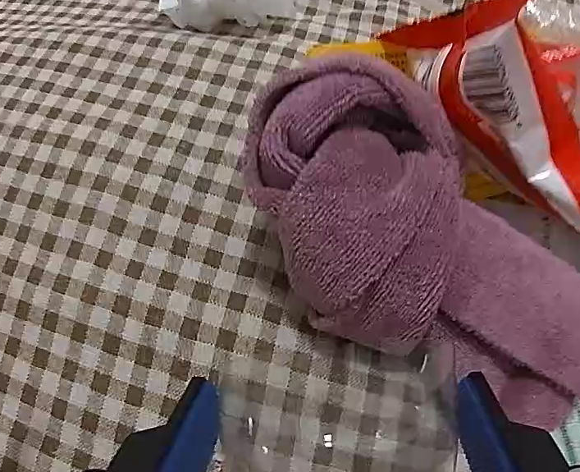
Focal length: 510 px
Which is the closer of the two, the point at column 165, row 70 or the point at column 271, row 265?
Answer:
point at column 271, row 265
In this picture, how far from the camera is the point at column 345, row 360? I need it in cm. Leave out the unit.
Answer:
16.1
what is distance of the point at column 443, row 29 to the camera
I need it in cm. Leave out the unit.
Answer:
15.9
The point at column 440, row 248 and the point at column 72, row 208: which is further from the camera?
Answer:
point at column 72, row 208
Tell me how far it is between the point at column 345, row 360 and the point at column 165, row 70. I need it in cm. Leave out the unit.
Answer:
15.2
